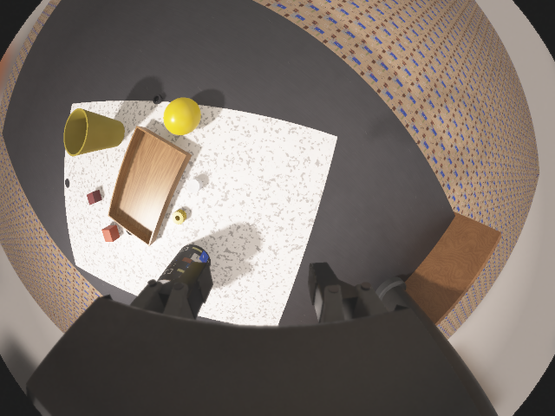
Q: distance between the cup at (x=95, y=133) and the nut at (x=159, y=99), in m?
About 0.12 meters.
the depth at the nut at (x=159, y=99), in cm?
About 25 centimeters.
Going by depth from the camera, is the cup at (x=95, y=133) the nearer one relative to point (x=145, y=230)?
Yes.
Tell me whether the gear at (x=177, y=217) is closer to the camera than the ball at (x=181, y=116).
No.
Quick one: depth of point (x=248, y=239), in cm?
About 34 centimeters.
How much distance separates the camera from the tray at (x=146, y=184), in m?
About 0.30 meters.
